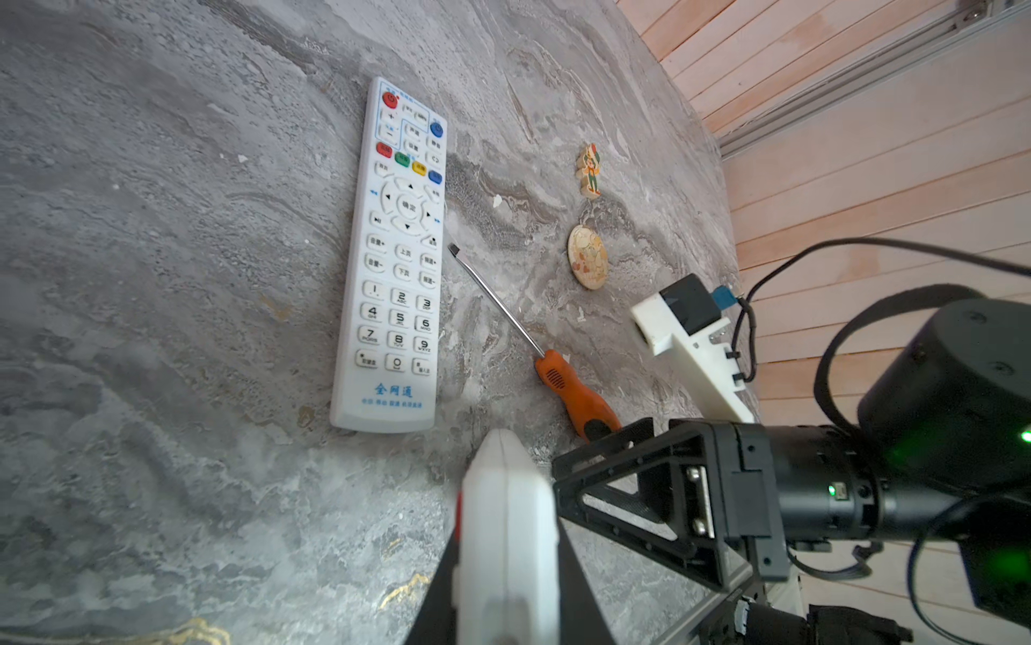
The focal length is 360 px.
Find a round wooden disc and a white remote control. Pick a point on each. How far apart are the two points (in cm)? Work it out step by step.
Round wooden disc: pixel (588, 256), depth ≈ 33.4 cm
White remote control: pixel (384, 381), depth ≈ 17.0 cm
Offset in the image plane ≈ 16.0 cm
Depth offset = 33.4 - 17.0 = 16.4 cm
Distance = sqrt(offset in the image plane^2 + depth offset^2) = sqrt(16.0^2 + 16.4^2) = 22.9 cm
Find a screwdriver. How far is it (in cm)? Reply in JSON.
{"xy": [592, 417], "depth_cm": 26.9}
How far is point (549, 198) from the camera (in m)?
0.32
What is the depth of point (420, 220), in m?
0.20
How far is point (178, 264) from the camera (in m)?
0.14
